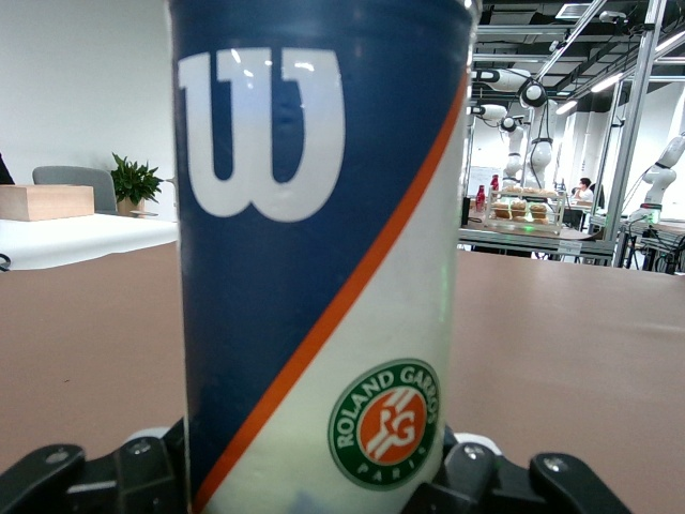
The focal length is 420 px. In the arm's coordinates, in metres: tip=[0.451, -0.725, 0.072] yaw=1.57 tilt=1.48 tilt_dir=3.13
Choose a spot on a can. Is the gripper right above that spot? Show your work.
Can: at (321, 257)
Spot straight below the gripper: below the image
Offset right in the image ≈ 0.000 m
Offset up in the image ≈ -0.079 m, after correcting for the viewing angle (in raw pixels, the point is above the landing spot)
Image right, in the arm's axes = (cos(yaw), sin(yaw)) = (cos(1.57), sin(1.57)) = (0.001, 1.000)
Image up, in the arm's axes = (-sin(yaw), cos(yaw)) = (-1.000, 0.001)
Move = offset right · image right + offset up · image up = 0.000 · (0.001, 1.000) + (-0.079) · (-1.000, 0.001) = (0.079, 0.000) m
Target = tip + move = (0.451, -0.725) + (0.079, 0.000) = (0.530, -0.725) m
Length of the move = √(0.079² + 0.000²) = 0.079 m
Lined up (within 0.02 m)? 0.079 ≥ 0.02, so no
